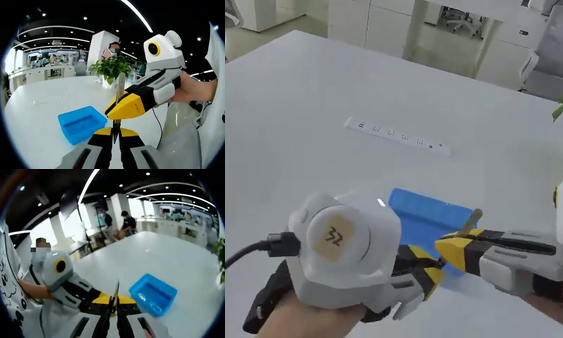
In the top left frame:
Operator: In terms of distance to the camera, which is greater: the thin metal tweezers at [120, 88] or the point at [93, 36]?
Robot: the point at [93, 36]
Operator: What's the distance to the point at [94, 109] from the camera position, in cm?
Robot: 31.5 centimeters
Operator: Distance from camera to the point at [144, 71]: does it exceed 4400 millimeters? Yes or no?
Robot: no
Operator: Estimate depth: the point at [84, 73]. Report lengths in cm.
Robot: 237.2 centimeters
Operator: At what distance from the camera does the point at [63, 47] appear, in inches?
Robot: 140.4 inches
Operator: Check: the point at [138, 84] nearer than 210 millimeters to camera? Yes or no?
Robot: yes
